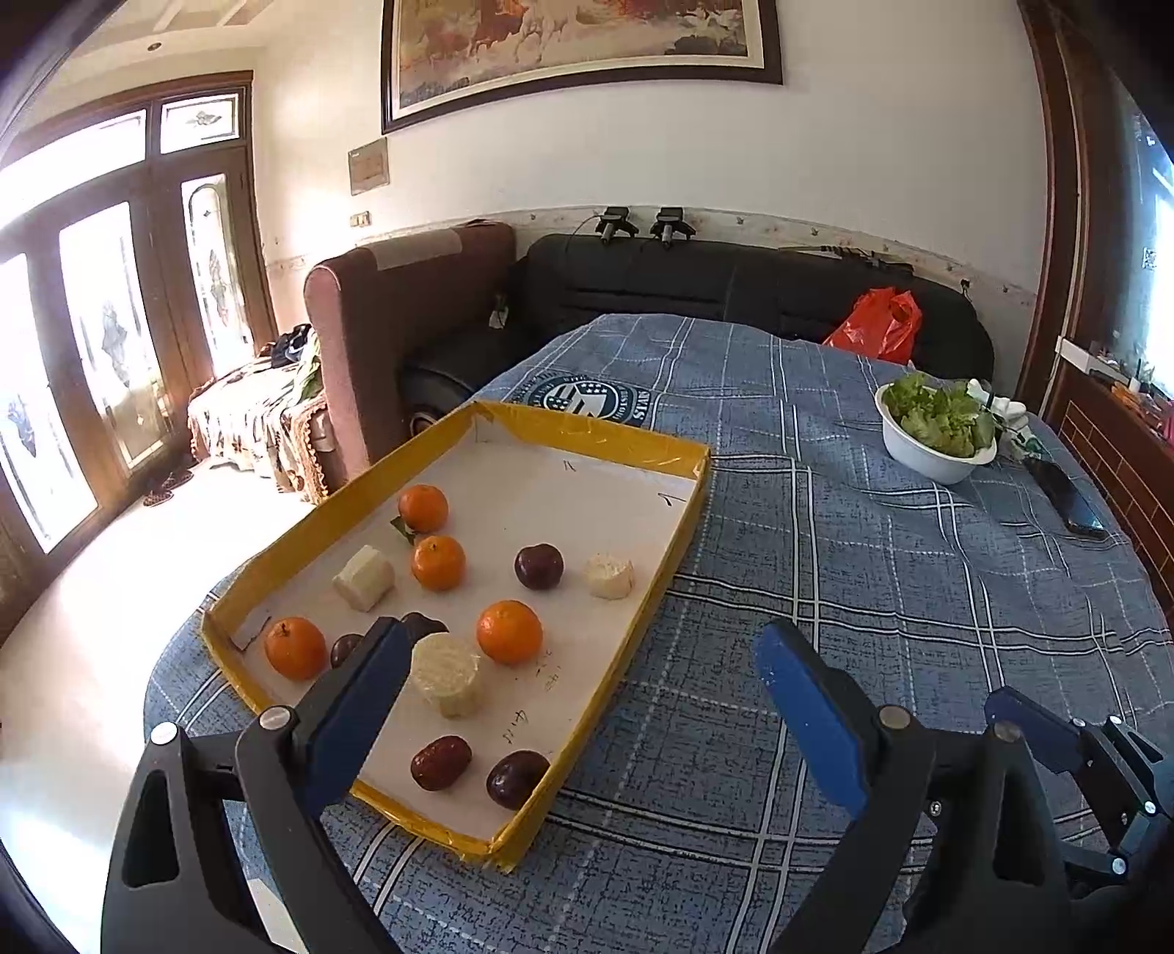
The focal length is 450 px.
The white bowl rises 45 millimeters from the tabletop.
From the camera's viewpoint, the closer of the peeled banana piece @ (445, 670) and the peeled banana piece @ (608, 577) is the peeled banana piece @ (445, 670).
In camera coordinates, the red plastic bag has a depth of 918 millimeters.
